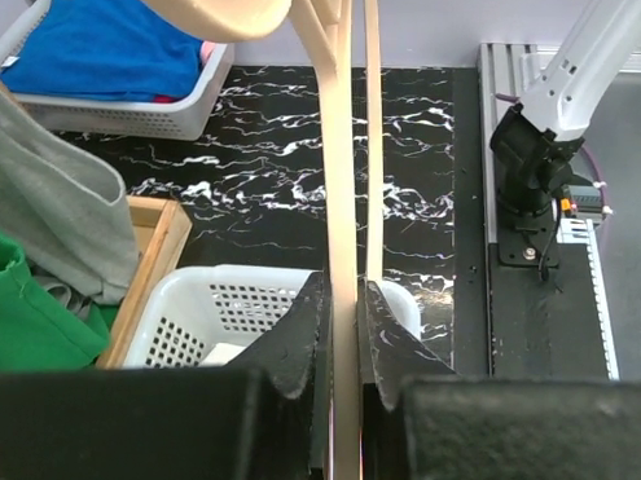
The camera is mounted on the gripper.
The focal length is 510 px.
1. How far away does pixel (43, 164) sit from the point where this was shot in inches?
16.6 inches
2. What's the depth of pixel (531, 91) in this frame in inches?
19.7 inches
3. Is pixel (434, 194) more in the foreground than pixel (570, 131)? Write 1 for yes and 0 for no.
0
4. Report the depth value at pixel (570, 188). Give it in inches.
24.6 inches
